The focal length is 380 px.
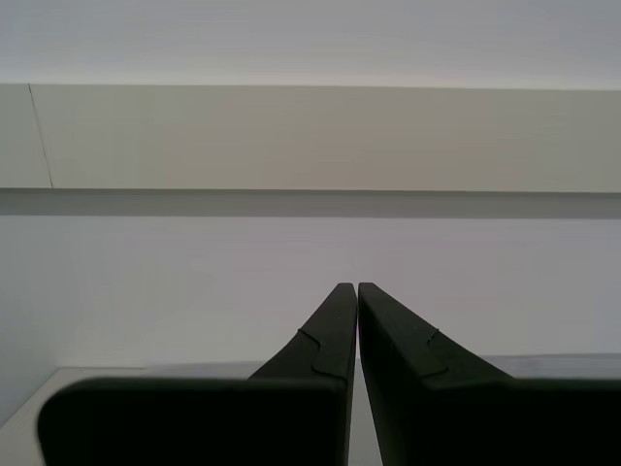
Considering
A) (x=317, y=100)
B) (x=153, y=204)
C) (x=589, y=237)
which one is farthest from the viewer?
(x=589, y=237)

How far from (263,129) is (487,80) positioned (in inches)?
10.82

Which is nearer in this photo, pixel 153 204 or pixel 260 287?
pixel 153 204

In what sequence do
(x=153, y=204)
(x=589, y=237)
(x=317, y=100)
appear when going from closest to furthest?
(x=317, y=100) < (x=153, y=204) < (x=589, y=237)

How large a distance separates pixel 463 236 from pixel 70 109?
513 mm

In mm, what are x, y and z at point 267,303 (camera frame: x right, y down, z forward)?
(-75, 99, 566)

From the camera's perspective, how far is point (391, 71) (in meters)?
0.447

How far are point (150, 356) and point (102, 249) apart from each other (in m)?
0.184

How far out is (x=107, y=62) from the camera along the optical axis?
1.412ft

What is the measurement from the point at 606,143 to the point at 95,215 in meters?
0.648

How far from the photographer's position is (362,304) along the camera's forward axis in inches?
3.49

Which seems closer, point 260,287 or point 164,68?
point 164,68

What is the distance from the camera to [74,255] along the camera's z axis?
20.77 inches

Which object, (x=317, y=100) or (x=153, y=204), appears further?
(x=153, y=204)

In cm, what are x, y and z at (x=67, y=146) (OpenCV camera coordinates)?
(-28.1, -10.1, 42.4)

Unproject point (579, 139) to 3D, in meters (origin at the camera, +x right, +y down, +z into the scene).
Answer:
(0.306, -0.113, 0.442)

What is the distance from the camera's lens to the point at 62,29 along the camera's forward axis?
41.8 centimetres

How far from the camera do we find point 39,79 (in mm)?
433

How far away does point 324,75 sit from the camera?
1.460 ft

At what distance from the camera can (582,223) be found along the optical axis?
1.786ft

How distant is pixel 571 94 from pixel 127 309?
638 millimetres

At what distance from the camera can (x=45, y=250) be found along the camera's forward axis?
20.58 inches

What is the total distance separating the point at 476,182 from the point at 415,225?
10.6 cm
